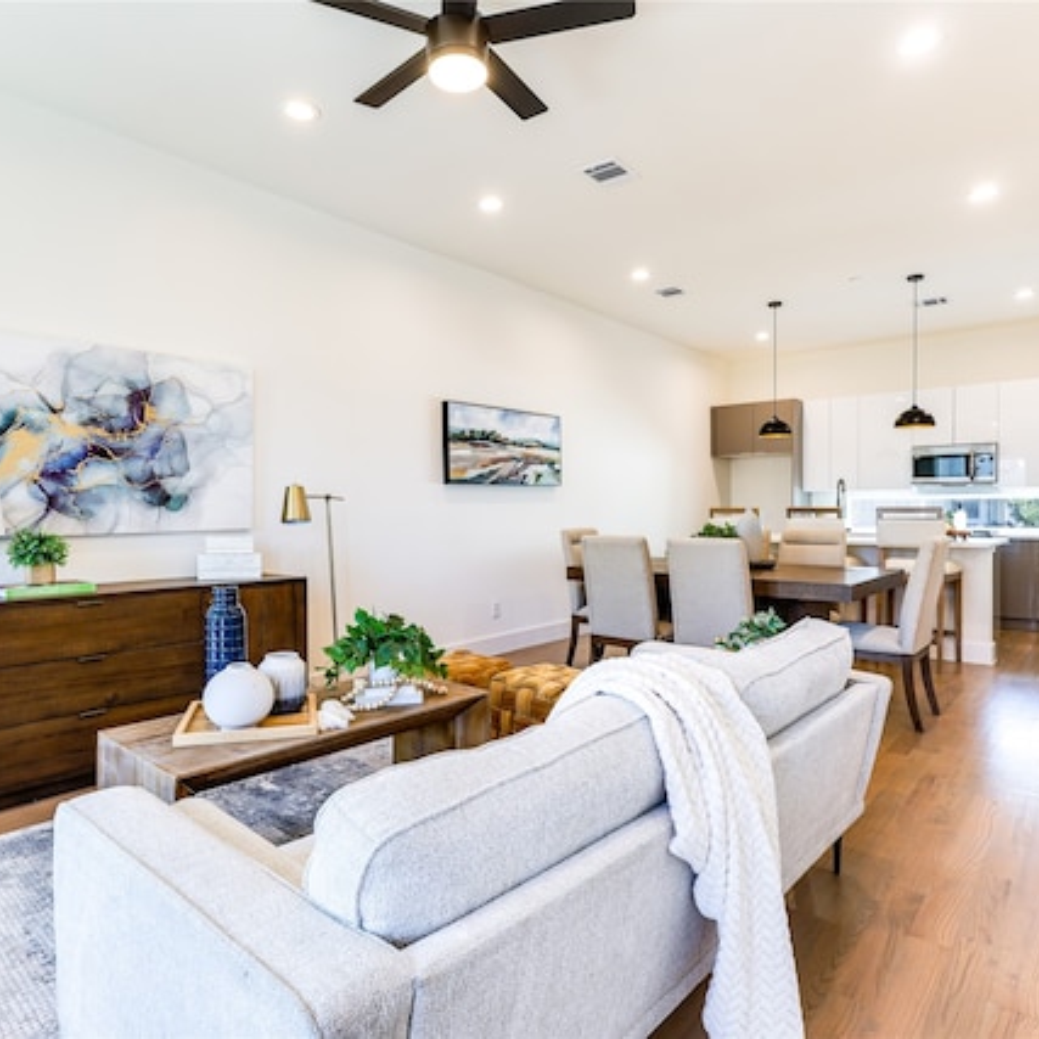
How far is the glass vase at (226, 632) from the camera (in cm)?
256.2
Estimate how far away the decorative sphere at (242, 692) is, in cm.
217.3
